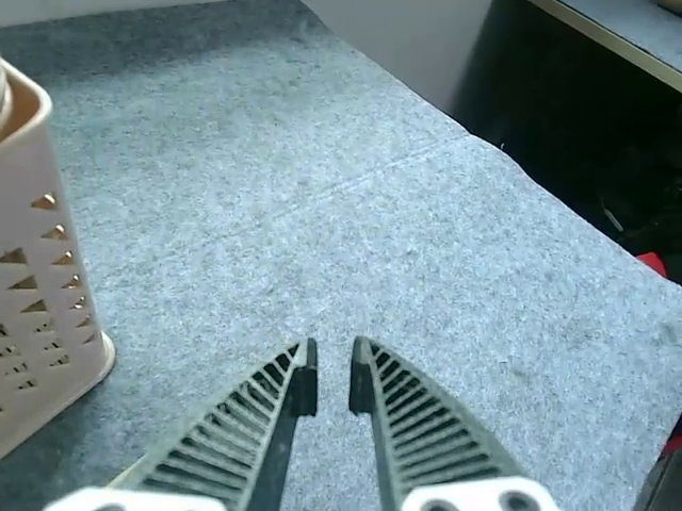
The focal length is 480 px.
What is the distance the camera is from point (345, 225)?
0.355 meters

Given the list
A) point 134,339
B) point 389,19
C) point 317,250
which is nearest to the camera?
point 134,339

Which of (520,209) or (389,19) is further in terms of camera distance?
(389,19)

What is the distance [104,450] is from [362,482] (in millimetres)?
127

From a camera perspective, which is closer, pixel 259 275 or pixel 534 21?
pixel 259 275

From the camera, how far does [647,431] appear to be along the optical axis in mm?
300

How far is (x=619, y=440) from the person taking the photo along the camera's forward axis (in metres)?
0.292

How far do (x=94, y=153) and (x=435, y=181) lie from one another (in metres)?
0.265

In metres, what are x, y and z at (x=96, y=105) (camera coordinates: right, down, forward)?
(-0.205, -0.119, 0.382)

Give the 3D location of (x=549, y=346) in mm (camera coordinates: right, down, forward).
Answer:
(130, 61, 323)

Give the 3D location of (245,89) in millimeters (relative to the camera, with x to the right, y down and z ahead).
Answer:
(-99, -150, 435)

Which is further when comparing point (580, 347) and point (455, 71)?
point (455, 71)

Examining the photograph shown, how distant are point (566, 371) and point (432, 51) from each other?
0.790 meters

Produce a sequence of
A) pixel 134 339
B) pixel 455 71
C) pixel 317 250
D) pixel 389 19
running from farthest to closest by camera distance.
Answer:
pixel 455 71 > pixel 389 19 > pixel 317 250 > pixel 134 339

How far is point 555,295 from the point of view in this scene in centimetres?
35.4

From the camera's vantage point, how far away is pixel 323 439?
256mm

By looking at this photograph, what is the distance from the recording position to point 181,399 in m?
0.254

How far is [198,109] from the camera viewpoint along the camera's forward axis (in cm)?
40.5

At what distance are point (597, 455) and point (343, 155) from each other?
281 millimetres

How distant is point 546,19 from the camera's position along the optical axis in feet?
3.802

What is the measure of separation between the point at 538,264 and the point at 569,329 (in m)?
0.057

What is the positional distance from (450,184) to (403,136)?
6.9cm

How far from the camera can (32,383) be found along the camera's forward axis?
0.704 feet
